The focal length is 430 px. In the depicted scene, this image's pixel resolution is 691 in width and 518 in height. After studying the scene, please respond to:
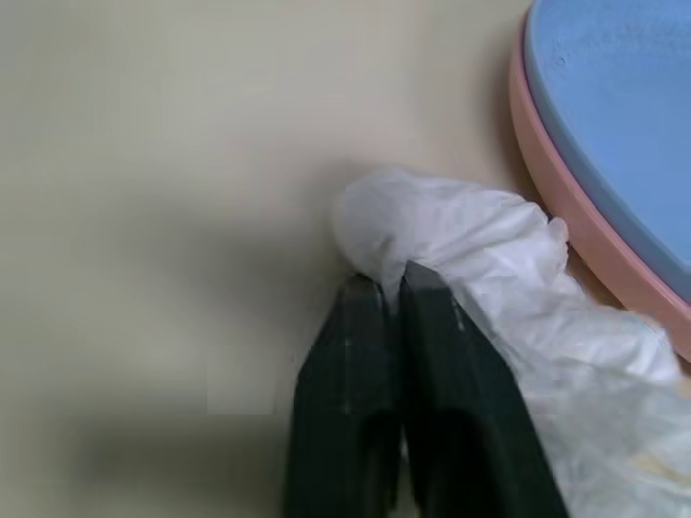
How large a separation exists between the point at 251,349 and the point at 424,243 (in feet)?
0.147

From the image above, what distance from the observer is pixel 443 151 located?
13.8cm

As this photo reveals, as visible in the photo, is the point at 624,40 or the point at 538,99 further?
the point at 624,40

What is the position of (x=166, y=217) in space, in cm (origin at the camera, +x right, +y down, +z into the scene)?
(-4.4, -1.0, 10.7)

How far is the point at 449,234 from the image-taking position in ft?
0.323

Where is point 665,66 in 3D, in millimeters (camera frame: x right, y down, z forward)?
(139, -82, 182)

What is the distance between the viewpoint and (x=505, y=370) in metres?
0.063

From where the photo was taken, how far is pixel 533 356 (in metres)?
0.088

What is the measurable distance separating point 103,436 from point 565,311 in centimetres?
9.8

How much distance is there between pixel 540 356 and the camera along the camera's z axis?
88mm

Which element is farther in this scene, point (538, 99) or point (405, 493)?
point (538, 99)

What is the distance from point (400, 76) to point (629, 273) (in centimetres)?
10.1

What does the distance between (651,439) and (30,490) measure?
0.112 m

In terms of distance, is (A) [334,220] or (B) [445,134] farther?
(B) [445,134]

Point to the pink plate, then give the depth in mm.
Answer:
(560,205), 118 mm

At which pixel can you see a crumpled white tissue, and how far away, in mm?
(476, 271), 96 mm

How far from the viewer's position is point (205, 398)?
88mm

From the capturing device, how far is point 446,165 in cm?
13.3

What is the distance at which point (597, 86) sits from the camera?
0.538ft
